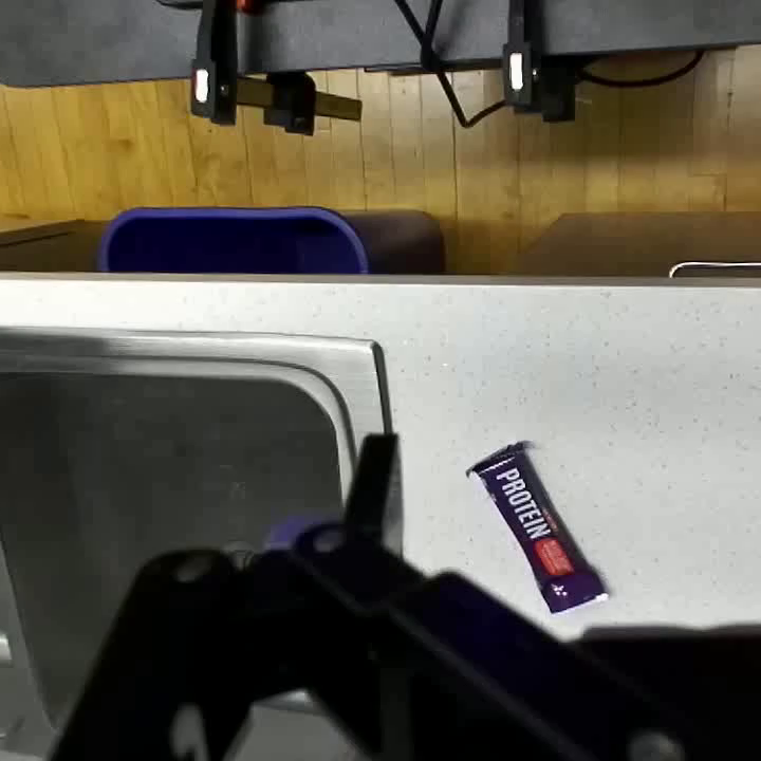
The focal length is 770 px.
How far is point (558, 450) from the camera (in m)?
0.572
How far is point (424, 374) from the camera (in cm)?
58.0
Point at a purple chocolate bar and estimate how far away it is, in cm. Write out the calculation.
Position in the image: (567, 579)
Edge pixels: (494, 452), (576, 605)
Size in the image = sqrt((576 - 494)**2 + (605 - 452)**2) = 174 px
Physical size ~ 13.5 cm
Distance = focal length * physical size / size in the image = 770 * 13.5 / 174 = 59.7 cm
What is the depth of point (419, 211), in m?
1.408
